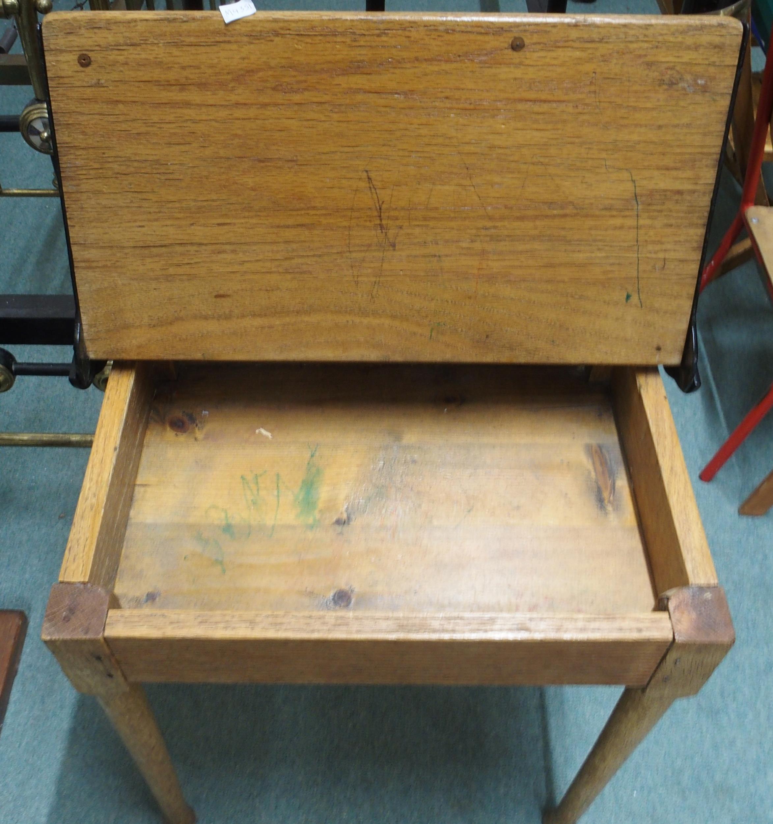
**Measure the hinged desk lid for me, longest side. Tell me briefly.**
Roughly 55.0 centimeters.

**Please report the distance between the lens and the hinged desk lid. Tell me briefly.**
Close to 99.7 centimeters.

